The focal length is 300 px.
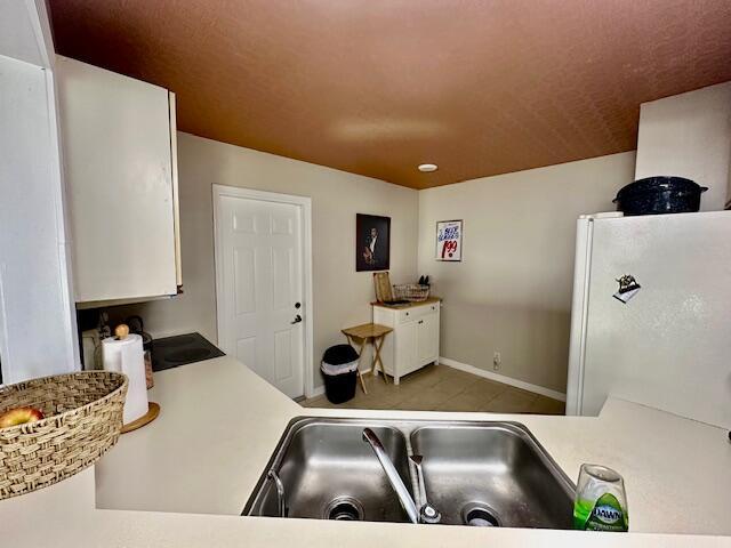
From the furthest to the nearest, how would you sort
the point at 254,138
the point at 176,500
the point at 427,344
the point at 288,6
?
1. the point at 427,344
2. the point at 254,138
3. the point at 288,6
4. the point at 176,500

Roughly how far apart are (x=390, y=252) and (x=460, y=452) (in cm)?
275

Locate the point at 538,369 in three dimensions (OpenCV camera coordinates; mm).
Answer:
(1732, 954, 3008)

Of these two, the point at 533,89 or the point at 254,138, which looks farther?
the point at 254,138

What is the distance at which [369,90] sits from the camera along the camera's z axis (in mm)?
1577

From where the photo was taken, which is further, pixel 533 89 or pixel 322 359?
pixel 322 359

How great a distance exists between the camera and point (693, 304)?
3.70 ft

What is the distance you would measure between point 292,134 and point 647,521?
2409 mm

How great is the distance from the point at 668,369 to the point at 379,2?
1.73m

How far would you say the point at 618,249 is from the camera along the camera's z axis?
50.6 inches

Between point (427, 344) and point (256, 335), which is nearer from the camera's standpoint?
point (256, 335)

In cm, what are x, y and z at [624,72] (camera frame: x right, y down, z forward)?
(120, -93, 139)

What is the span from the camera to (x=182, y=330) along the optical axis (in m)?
2.17

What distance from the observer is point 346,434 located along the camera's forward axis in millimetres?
1073

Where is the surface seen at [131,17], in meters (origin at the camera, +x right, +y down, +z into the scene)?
(-0.84, -0.92, 1.08)

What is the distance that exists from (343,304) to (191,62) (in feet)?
7.56

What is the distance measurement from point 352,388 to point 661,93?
2955 mm

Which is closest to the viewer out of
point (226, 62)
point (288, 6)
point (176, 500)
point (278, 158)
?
point (176, 500)

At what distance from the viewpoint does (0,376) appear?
2.76ft

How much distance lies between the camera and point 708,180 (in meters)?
1.54

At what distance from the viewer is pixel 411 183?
3.62 m

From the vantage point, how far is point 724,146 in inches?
58.9

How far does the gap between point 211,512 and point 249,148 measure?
2410 millimetres
